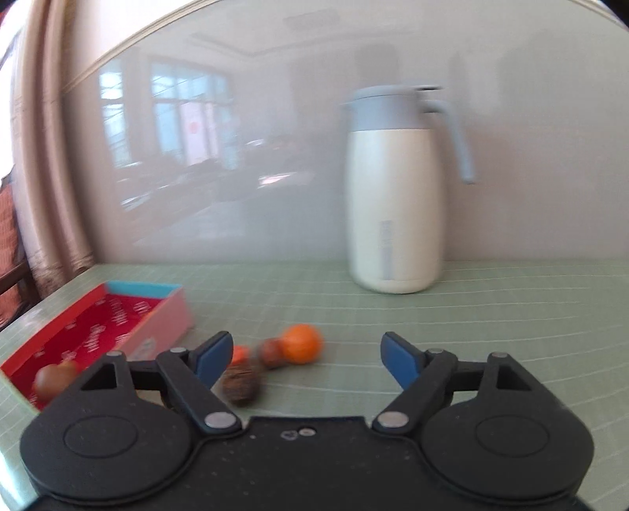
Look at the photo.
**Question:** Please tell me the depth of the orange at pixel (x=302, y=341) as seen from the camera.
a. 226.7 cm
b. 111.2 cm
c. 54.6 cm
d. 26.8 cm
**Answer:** d.

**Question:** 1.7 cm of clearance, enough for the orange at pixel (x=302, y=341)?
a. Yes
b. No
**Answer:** b.

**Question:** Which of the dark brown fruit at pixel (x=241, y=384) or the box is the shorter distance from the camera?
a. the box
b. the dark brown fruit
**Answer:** b.

